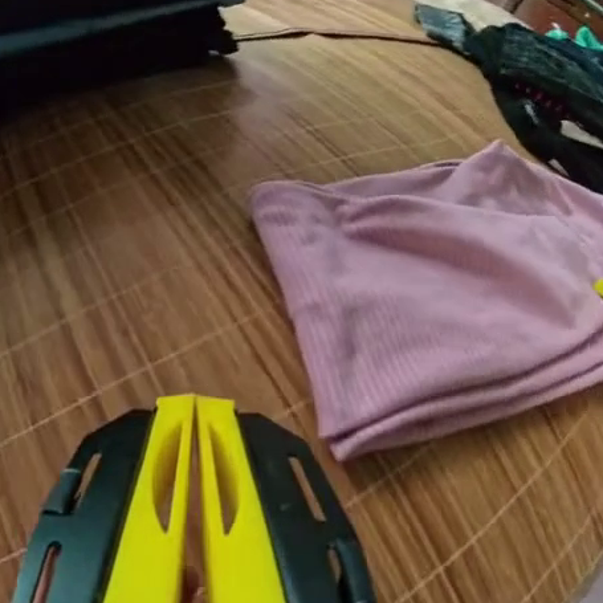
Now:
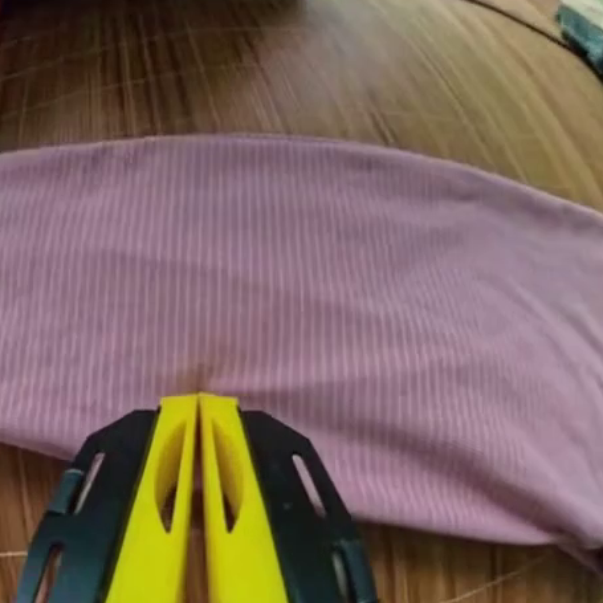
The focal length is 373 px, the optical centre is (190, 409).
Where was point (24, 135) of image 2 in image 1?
[85, 225]
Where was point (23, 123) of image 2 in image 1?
[77, 216]
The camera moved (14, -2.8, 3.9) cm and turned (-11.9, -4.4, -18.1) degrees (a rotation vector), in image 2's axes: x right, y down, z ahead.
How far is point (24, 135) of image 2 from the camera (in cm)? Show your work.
Same point in image 1: (85, 225)
Lens distortion: too large to triangulate
Depth ≈ 26.2 cm
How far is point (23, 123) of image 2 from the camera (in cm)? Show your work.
Same point in image 1: (77, 216)
Lens distortion: too large to triangulate
Depth ≈ 26.4 cm
